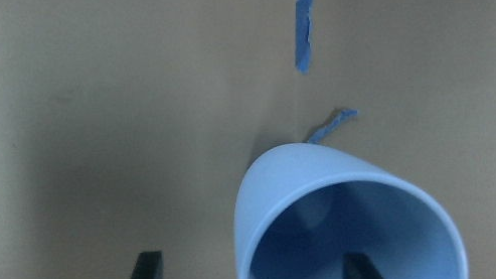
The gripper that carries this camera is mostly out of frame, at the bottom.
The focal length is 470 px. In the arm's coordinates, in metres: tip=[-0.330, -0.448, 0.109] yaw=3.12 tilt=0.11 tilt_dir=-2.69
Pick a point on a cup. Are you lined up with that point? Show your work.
Cup: at (314, 203)
Where the gripper would land: (251, 277)
Gap right in the image ≈ 0.052 m
Gap up in the image ≈ -0.002 m
Image right, in the arm's axes = (cos(yaw), sin(yaw)) = (cos(3.12), sin(3.12)) = (-1.000, 0.022)
Image up, in the arm's axes = (-sin(yaw), cos(yaw)) = (-0.022, -1.000)
Move = gap right × image right + gap up × image up = 0.052 × (-1.000, 0.022) + (-0.002) × (-0.022, -1.000) = (-0.052, 0.003) m
Target = tip + move = (-0.330, -0.448) + (-0.052, 0.003) = (-0.382, -0.445) m
Distance to move = √((-0.052)² + 0.003²) = 0.052 m
Lined up (within 0.02 m)? 0.052 ≥ 0.02, so no
